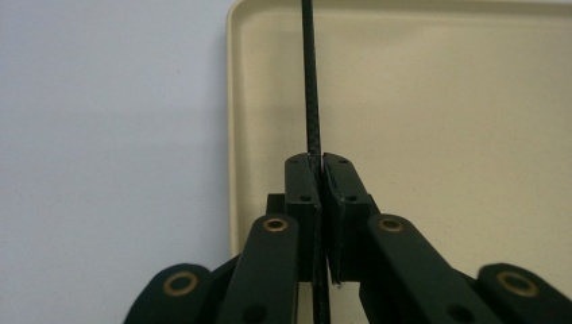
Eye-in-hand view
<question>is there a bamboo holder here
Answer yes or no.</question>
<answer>no</answer>
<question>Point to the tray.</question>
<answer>[437, 135]</answer>
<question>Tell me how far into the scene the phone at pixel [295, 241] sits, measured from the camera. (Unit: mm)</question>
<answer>not found</answer>
